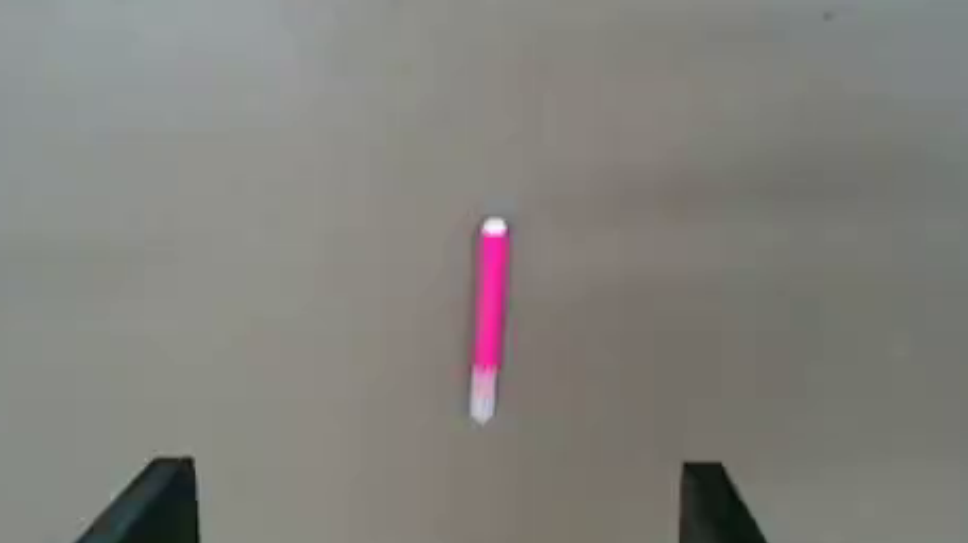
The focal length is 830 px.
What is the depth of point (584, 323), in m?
0.528
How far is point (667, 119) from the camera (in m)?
0.499
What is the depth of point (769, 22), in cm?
48.6
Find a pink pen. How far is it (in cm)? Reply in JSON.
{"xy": [489, 321], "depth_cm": 52.0}
